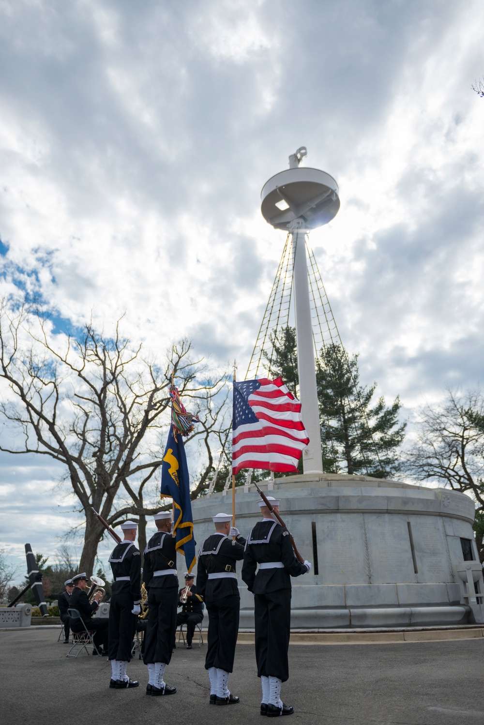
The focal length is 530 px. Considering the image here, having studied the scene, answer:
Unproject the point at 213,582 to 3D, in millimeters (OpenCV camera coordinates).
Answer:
(-334, 2548, 6168)

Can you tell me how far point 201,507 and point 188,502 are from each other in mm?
6653

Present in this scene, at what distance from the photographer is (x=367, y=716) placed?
4.76 m

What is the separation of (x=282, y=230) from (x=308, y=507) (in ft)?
39.7

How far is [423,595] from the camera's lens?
11.9 metres

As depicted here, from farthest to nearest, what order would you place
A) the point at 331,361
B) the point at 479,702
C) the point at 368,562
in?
the point at 331,361
the point at 368,562
the point at 479,702

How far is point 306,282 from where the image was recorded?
18.8 meters

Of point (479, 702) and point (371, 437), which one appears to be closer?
point (479, 702)

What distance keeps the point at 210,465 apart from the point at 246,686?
23964mm

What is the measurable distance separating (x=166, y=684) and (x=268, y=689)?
1.90 meters

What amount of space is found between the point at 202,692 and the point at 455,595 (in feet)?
28.0

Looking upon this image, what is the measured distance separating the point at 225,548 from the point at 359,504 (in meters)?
6.95

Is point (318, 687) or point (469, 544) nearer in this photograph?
point (318, 687)

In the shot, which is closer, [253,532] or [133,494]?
[253,532]

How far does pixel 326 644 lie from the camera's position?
989 centimetres

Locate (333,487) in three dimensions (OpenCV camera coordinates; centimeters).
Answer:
(222, 303, 1295)

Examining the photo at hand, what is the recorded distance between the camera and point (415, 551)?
41.5 ft

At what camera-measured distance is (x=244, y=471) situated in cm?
3428

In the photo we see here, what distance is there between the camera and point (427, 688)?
5.73 meters

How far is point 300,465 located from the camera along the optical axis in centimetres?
3266

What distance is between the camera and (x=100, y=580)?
1135 cm

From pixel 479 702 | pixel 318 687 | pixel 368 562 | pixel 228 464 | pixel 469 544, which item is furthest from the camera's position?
pixel 228 464

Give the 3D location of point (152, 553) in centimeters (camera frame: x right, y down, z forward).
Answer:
(-115, 245, 681)
